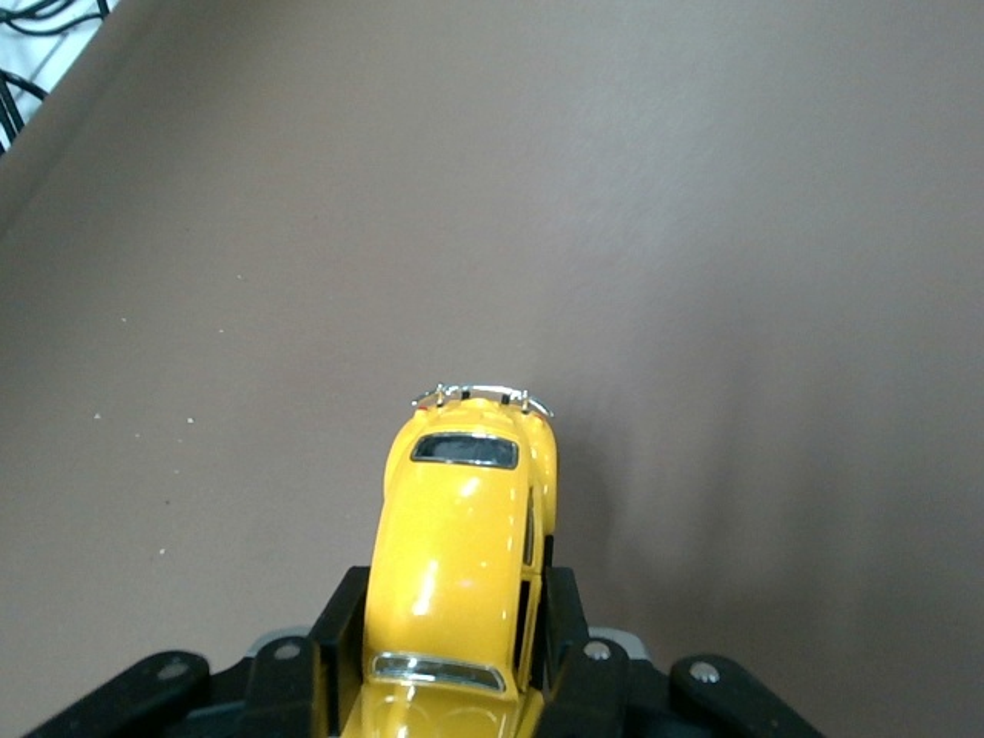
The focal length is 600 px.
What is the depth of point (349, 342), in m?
0.258
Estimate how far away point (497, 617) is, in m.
0.129
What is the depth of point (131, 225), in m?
0.305
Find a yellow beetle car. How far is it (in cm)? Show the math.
Position in the image: (469, 485)
Edges: (374, 557), (541, 569)
Apparent span = √((541 - 374)² + (569 - 557)²) = 167 px
Real span ≈ 3.9 cm
Depth = focal length × real span / apparent span = 600 × 3.9 / 167 = 14.0 cm
